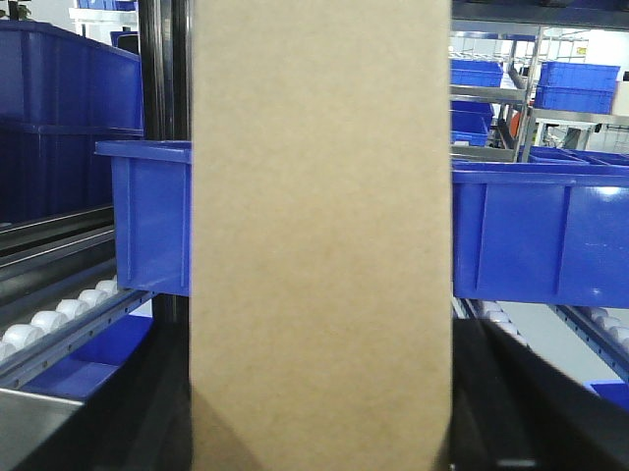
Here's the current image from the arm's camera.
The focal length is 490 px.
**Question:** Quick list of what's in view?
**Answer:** Tan box-like object, blue bins, metal racks, white rollers, dark gripper fingers

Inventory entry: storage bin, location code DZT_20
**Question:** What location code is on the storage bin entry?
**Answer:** The location code is DZT_20.

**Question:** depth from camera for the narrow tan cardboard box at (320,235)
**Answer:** ~3 in

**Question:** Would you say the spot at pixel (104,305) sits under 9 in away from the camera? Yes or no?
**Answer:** no

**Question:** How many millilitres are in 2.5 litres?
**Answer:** There are 2500 millilitres in 2.5 litres.

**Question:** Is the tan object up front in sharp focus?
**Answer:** No, it's blurry while the background is sharper.

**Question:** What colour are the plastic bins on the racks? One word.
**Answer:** Blue

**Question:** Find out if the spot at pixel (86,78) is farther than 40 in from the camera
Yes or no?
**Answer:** no

